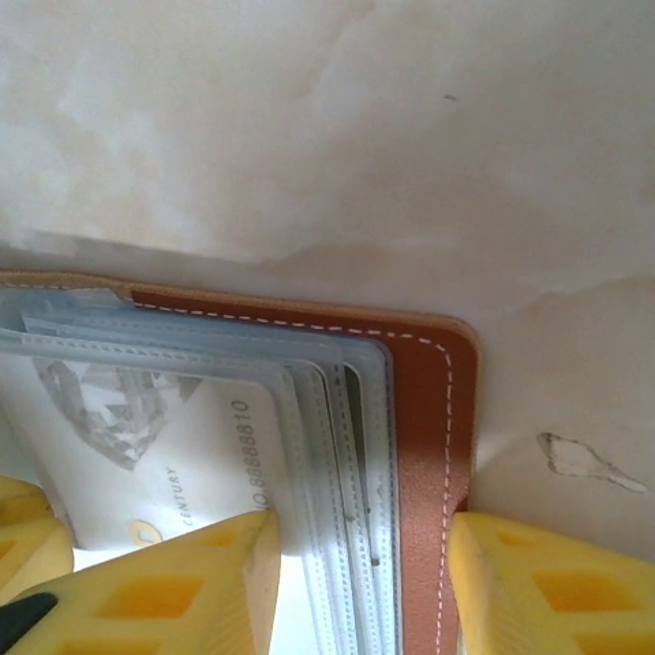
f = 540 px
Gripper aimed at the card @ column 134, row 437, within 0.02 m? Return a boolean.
False

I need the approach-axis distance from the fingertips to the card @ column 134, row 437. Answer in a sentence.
Depth-wise, along the approach, the card @ column 134, row 437 lies in front of the fingers by 6 mm.

